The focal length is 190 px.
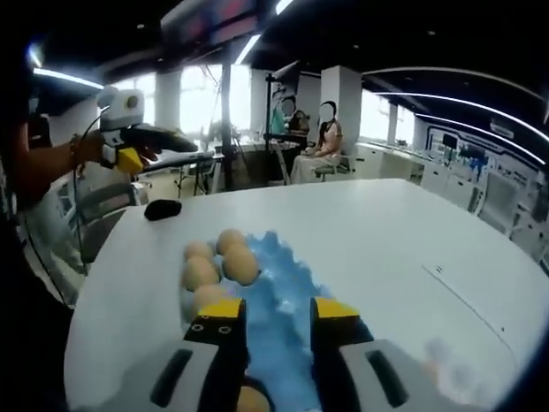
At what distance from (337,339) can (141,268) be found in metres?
0.298

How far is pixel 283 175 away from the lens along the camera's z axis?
2.236 metres

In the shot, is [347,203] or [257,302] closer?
[257,302]

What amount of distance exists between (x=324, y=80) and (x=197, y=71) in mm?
3016

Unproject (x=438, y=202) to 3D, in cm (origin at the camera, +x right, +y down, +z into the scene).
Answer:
(65.9, -1.9, 53.5)

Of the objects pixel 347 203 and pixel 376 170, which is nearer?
pixel 347 203

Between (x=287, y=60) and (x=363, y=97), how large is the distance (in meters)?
2.560

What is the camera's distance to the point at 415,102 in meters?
4.148

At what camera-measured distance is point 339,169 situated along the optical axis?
207.9cm

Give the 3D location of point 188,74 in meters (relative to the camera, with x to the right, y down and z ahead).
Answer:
(-1.987, -3.041, 3.160)

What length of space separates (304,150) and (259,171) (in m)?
0.645

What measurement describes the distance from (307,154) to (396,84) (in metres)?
4.189

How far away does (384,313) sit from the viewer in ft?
0.566

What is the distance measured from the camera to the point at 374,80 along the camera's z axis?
12.233ft

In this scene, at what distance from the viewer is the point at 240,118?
4.014m

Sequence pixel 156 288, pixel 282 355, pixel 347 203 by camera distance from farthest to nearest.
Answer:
pixel 347 203, pixel 156 288, pixel 282 355

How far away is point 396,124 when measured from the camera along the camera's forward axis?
4992mm

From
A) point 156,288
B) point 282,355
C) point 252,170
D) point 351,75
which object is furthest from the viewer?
point 351,75

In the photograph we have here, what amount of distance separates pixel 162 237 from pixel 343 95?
436.7 centimetres

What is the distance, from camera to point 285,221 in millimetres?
389

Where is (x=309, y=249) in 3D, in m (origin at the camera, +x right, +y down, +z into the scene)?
(0.059, 0.073, 0.300)

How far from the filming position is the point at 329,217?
410 mm

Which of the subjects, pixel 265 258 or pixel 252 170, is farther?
pixel 252 170
